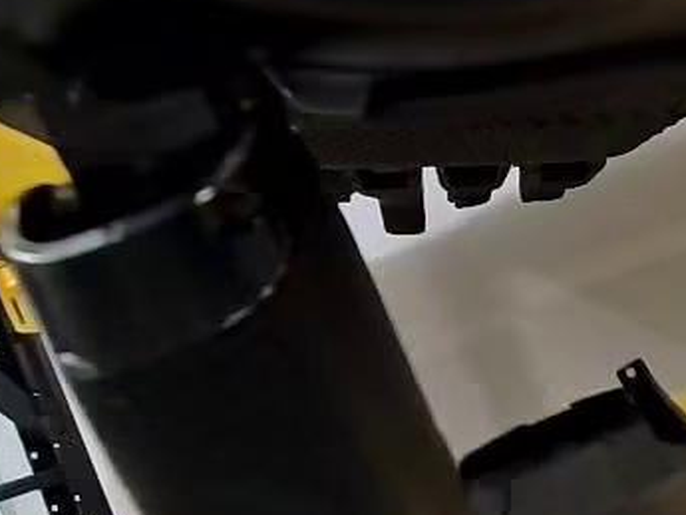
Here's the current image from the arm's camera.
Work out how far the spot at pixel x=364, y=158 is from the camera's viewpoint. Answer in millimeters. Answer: Maybe 76 mm.
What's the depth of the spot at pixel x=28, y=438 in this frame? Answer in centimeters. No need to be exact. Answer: About 73 cm from the camera.
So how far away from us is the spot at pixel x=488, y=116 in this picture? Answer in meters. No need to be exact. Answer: 0.07 m from the camera.
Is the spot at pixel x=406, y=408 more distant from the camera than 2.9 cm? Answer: Yes
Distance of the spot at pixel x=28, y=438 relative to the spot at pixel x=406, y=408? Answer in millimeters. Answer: It's about 793 mm.
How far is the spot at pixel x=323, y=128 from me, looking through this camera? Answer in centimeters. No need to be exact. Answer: It's roughly 7 cm from the lens.
